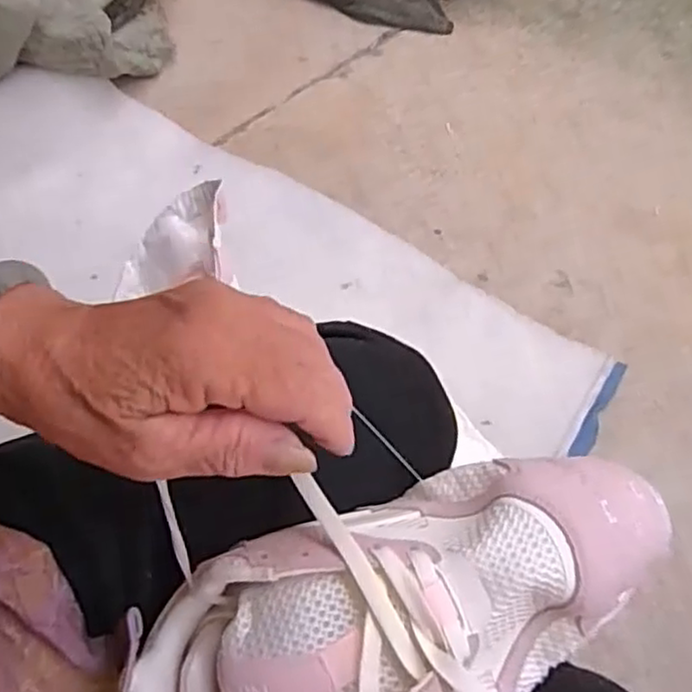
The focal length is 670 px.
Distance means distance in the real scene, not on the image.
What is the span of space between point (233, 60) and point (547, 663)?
1066mm

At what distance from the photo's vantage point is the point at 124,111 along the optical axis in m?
1.029

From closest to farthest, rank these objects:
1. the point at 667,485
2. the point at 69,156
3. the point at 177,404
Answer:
the point at 177,404, the point at 667,485, the point at 69,156

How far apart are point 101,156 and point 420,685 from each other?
37.09 inches

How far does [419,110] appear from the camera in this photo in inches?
42.99

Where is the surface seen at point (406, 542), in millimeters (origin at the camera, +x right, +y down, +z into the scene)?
(26, 83, 309)

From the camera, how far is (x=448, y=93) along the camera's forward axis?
1.113 meters

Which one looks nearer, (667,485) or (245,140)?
(667,485)

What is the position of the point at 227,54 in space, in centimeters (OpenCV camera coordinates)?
(-21.2, -52.3, 112.7)

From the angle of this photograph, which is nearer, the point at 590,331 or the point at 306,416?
the point at 306,416

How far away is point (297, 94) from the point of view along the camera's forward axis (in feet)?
3.566

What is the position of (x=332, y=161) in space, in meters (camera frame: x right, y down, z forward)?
(-0.023, -0.294, 1.023)

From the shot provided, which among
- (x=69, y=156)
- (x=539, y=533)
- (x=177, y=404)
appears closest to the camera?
(x=177, y=404)

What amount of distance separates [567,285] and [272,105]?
0.548 m

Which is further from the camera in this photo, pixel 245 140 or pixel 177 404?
pixel 245 140

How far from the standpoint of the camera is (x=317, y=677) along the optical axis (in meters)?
0.289

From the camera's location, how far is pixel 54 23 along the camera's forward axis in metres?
0.921

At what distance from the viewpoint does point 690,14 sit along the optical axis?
126.2 centimetres

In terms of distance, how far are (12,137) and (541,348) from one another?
85.2cm

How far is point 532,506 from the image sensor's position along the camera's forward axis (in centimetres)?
30.5

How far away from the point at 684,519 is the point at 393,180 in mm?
586

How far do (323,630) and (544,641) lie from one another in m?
0.102

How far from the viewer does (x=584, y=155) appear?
108.9 cm
